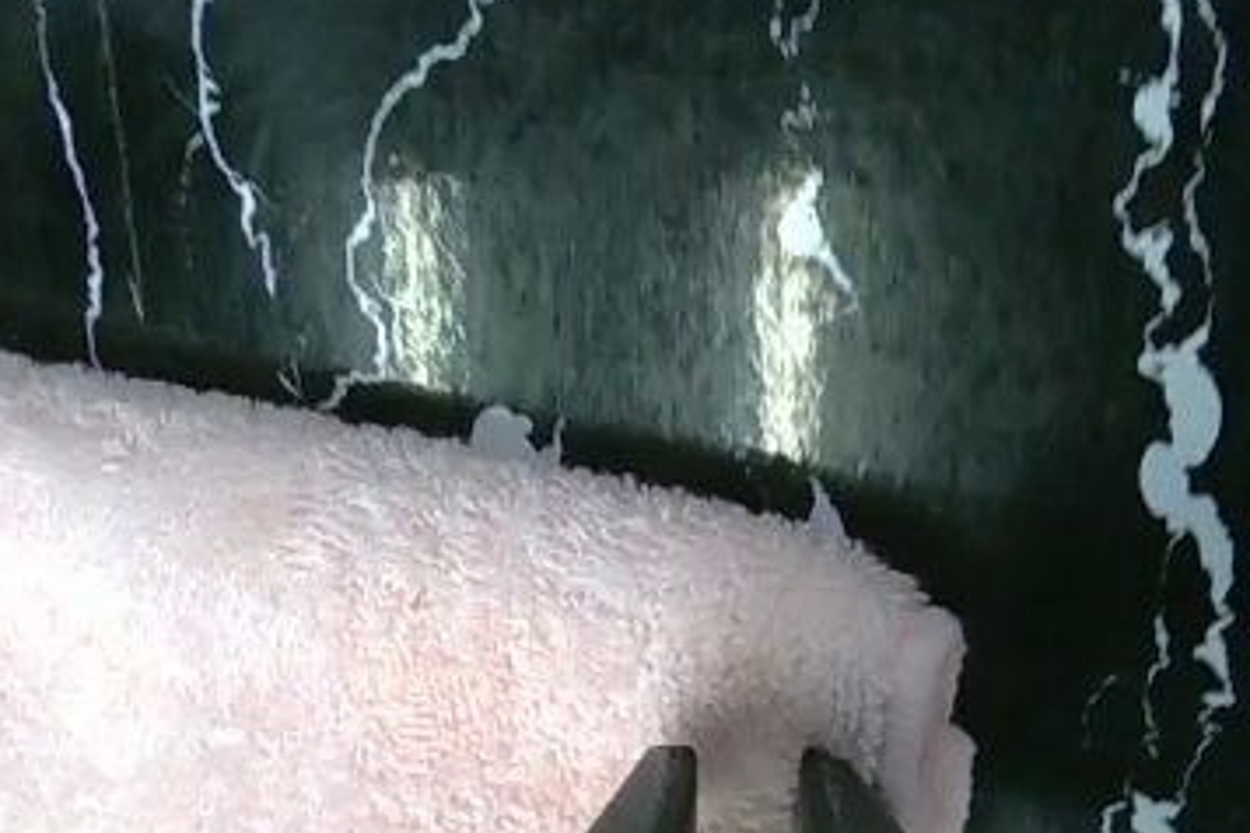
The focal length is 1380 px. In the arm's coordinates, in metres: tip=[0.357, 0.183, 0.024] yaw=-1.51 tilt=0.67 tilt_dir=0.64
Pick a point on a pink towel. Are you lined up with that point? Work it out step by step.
Pink towel: pixel (71, 687)
Where the gripper would land if lowered straight down: (743, 784)
Offset right in the image ≈ -0.090 m
Offset up in the image ≈ 0.001 m
Image right, in the arm's axes = (cos(yaw), sin(yaw)) = (cos(-1.51), sin(-1.51)) = (0.061, -0.998)
Image up, in the arm's axes = (-sin(yaw), cos(yaw)) = (0.998, 0.061)
Move = offset right · image right + offset up · image up = -0.090 · (0.061, -0.998) + 0.001 · (0.998, 0.061) = (-0.004, 0.090) m
Goal = tip + move = (0.357, 0.183) + (-0.004, 0.090) = (0.353, 0.273) m
Distance to move = √((-0.004)² + 0.090²) = 0.090 m
Lined up (within 0.02 m)? 0.090 ≥ 0.02, so no
